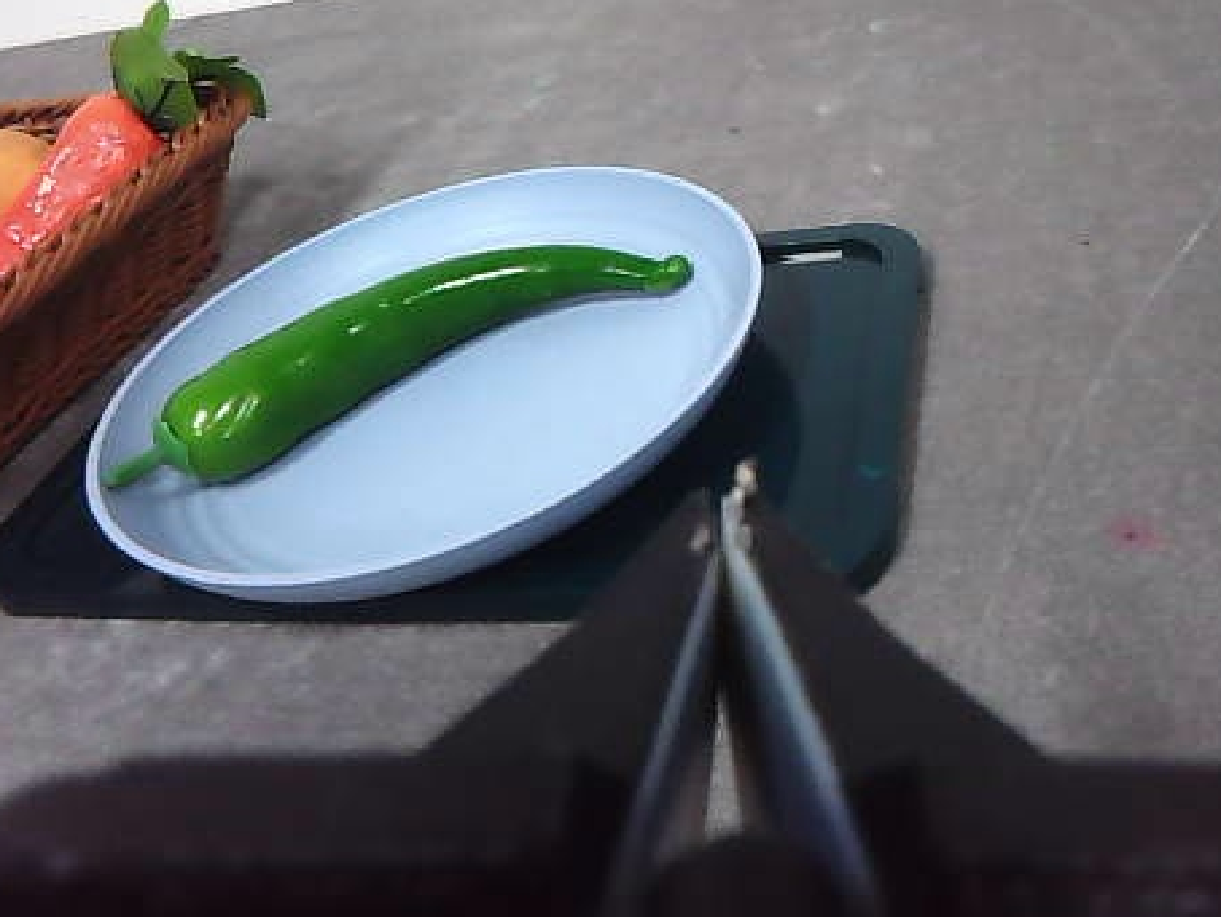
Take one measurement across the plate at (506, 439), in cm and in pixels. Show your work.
Actual size ≈ 19.0 cm
Opposite edges: (98, 520), (759, 256)
Size in the image = sqrt((759 - 98)^2 + (520 - 256)^2) = 712 px
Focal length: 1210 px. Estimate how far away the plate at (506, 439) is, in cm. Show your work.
Depth = focal length * actual size / size in the image = 1210 * 19.0 / 712 = 32.3 cm
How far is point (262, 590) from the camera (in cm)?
28.6
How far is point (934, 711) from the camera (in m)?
0.085
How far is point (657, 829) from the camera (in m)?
0.087
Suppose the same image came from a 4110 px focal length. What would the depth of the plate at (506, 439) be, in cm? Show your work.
Depth = focal length * actual size / size in the image = 4110 * 19.0 / 712 = 109.7 cm
